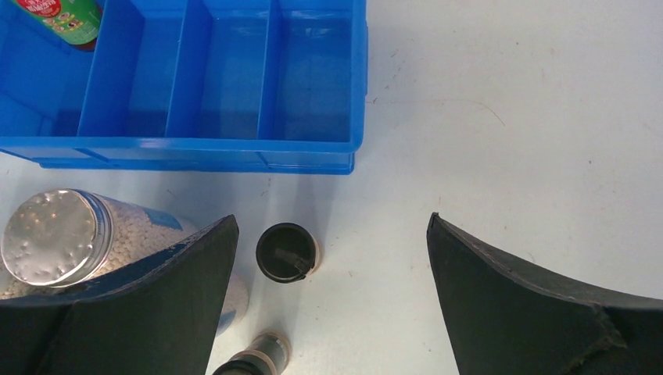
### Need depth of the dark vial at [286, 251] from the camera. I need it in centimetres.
Looks like 23.0 cm.

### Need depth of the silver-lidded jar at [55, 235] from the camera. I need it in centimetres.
Looks like 19.3 cm.

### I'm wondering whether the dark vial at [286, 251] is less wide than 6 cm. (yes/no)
yes

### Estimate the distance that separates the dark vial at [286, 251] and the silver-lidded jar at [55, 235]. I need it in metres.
About 0.135 m, straight-line.

